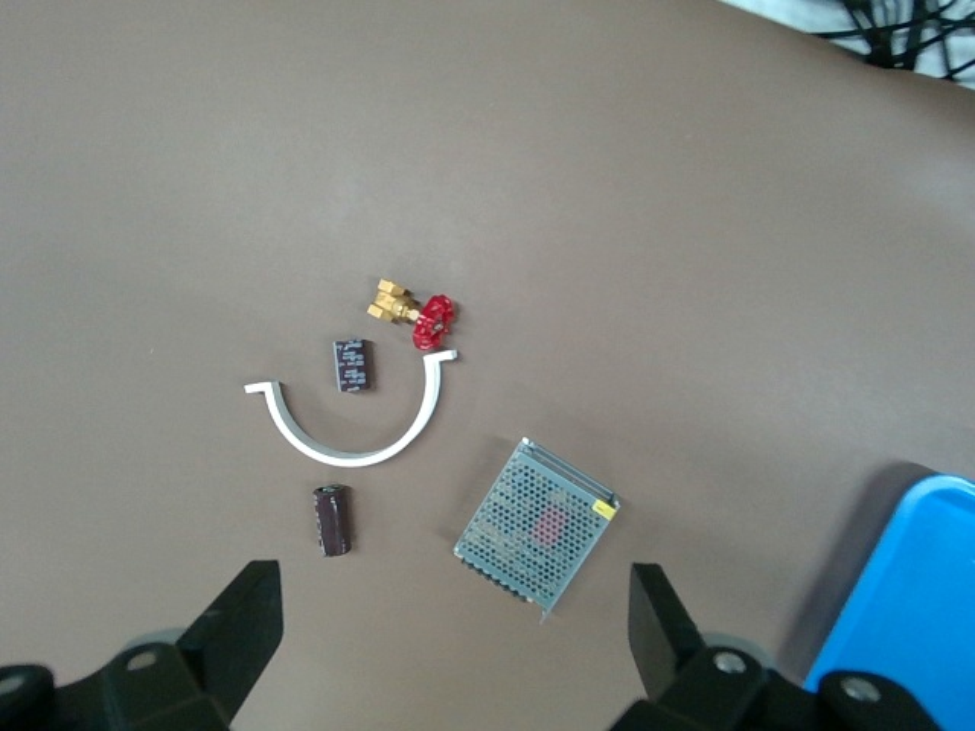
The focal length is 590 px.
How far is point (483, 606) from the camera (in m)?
0.564
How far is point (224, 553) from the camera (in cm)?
58.4
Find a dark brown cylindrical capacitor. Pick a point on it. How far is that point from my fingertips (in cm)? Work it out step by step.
Where the fingertips would meet: at (455, 595), depth: about 16.4 cm
Dark brown cylindrical capacitor: at (332, 506), depth: about 54.9 cm
Ahead = object depth - fingertip depth = 54.9 - 16.4 = 38.5 cm
Right of the fingertips: about -13.8 cm
Down from the fingertips: about 6.3 cm
Total distance = sqrt(ahead^2 + right^2 + down^2) = sqrt(38.5^2 + (-13.8)^2 + 6.3^2) = 41.4 cm
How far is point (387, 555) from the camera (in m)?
0.569
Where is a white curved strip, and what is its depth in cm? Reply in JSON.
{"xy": [293, 433], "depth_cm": 54.9}
